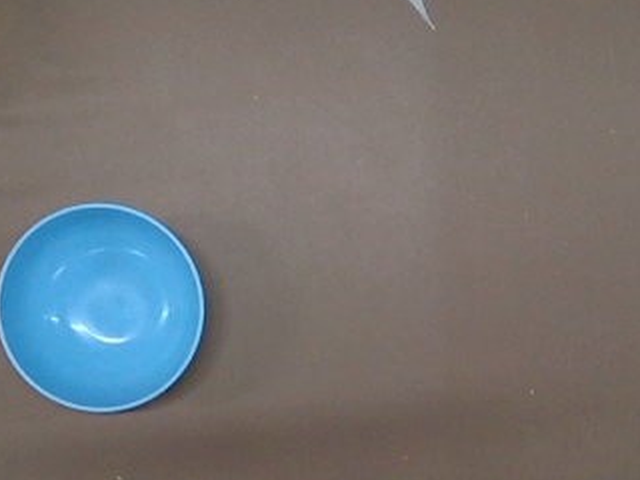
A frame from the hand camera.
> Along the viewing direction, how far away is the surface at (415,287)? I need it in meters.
Approximately 0.553 m.
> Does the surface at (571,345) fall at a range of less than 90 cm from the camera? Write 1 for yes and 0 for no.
1
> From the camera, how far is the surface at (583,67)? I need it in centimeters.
Approximately 57.0 cm.
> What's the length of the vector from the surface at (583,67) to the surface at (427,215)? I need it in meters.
Approximately 0.150 m.
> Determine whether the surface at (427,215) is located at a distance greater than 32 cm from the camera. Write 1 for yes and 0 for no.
1
